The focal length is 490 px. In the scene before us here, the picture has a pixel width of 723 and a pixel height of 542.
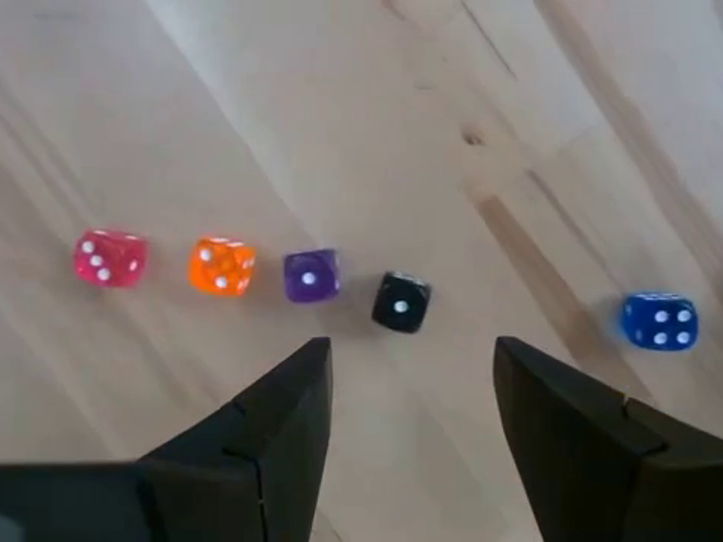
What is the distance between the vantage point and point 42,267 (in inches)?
5.82

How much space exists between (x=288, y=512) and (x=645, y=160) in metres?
0.127

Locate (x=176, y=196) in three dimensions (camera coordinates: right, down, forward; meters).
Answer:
(-0.053, -0.022, 0.143)

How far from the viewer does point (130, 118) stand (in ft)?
0.464

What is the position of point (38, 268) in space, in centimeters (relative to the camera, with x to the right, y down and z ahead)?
(-9.7, -0.1, 14.8)

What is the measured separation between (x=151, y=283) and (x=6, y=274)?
4.5 cm

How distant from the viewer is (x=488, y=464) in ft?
0.476

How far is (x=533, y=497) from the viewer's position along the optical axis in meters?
0.085

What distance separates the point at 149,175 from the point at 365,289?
0.071m

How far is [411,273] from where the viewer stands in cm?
14.1

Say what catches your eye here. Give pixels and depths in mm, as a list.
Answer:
- purple die [309,277]: 131 mm
- blue die [658,322]: 128 mm
- orange die [222,267]: 133 mm
- pink die [110,258]: 134 mm
- black die [401,301]: 132 mm

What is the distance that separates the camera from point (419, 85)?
0.135m

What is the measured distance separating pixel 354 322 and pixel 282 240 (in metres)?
0.032

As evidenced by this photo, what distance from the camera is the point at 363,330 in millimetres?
143

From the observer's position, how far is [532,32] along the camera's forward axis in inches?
5.18

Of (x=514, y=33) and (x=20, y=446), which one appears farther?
(x=20, y=446)
